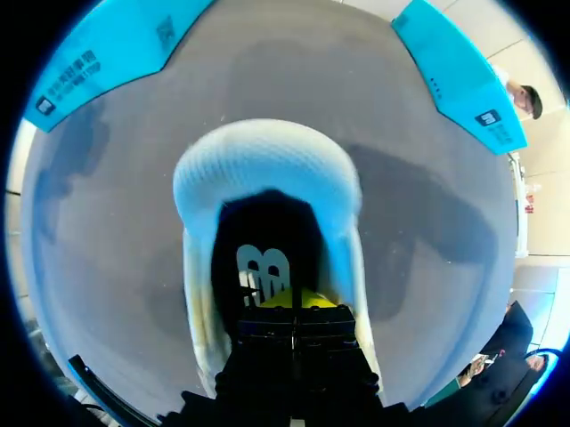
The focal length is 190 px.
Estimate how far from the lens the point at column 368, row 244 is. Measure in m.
roughly 0.167 m

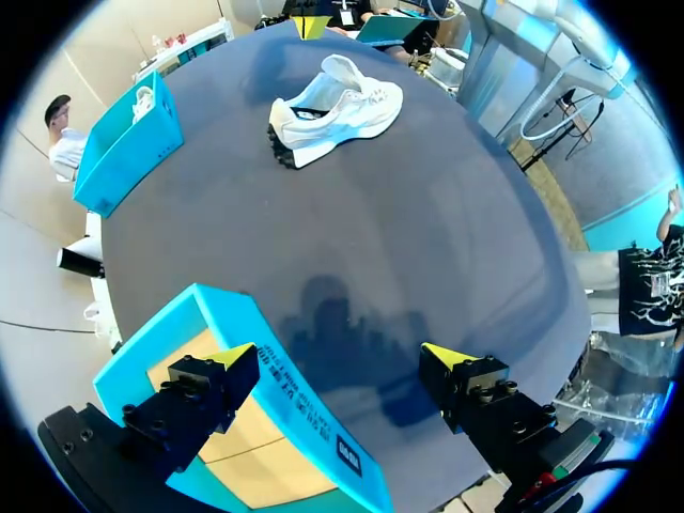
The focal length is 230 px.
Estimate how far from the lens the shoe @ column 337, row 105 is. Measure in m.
roughly 0.282 m

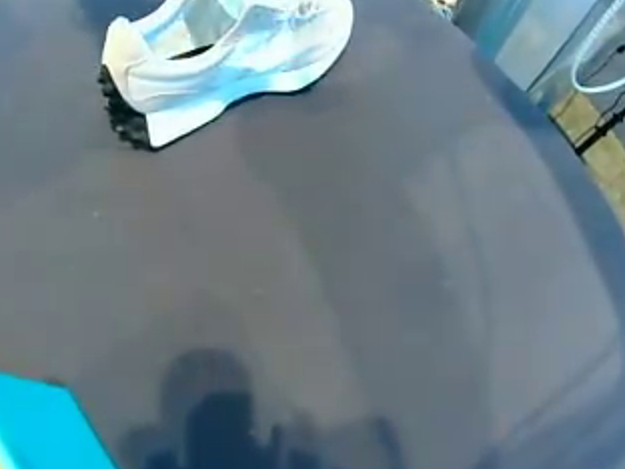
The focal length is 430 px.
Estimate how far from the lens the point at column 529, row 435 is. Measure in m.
roughly 0.331 m

